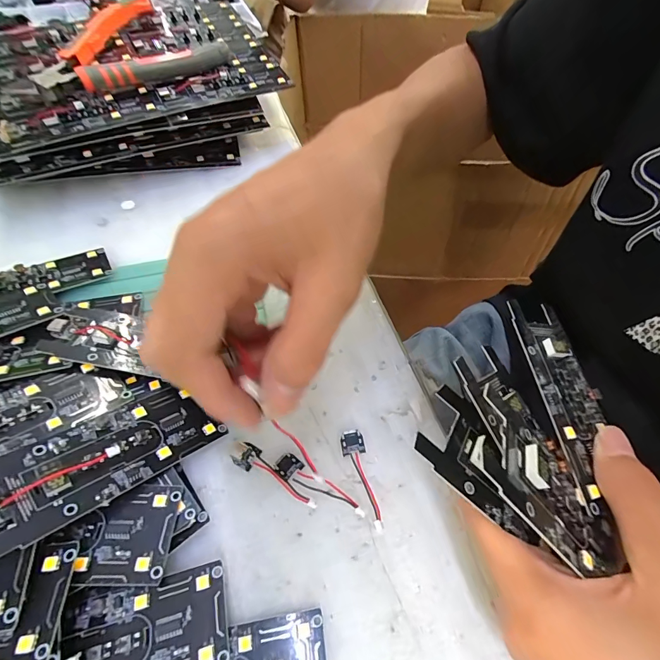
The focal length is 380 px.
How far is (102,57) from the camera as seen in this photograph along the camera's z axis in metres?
0.331

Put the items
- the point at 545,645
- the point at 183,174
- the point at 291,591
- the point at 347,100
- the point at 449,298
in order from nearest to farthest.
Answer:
1. the point at 545,645
2. the point at 291,591
3. the point at 183,174
4. the point at 449,298
5. the point at 347,100

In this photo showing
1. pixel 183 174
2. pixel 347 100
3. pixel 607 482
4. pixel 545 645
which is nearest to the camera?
pixel 545 645

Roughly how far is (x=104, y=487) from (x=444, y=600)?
15.8cm

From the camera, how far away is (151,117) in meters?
0.293

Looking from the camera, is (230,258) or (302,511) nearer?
(230,258)

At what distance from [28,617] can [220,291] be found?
138mm

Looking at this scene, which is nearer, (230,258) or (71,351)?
(230,258)

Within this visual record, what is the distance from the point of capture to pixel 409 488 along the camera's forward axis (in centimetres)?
19.3

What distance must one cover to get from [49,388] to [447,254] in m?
0.513

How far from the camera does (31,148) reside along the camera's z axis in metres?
0.281

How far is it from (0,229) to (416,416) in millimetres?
323

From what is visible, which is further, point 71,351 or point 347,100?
point 347,100

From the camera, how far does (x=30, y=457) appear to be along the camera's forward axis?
16.6cm

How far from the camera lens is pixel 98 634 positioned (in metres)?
0.155

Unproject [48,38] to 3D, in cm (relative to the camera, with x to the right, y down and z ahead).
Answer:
(-23.9, -25.1, 34.6)

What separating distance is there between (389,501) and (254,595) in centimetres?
7.4

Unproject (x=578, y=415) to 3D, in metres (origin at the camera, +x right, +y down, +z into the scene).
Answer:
(0.116, 0.040, 0.167)

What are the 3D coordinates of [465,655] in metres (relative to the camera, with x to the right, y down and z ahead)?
(0.059, 0.139, 0.157)

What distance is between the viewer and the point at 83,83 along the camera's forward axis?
0.965 ft

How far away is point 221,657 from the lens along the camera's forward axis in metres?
0.150

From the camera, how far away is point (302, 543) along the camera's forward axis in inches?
7.16

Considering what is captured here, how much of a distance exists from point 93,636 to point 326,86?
0.812 m
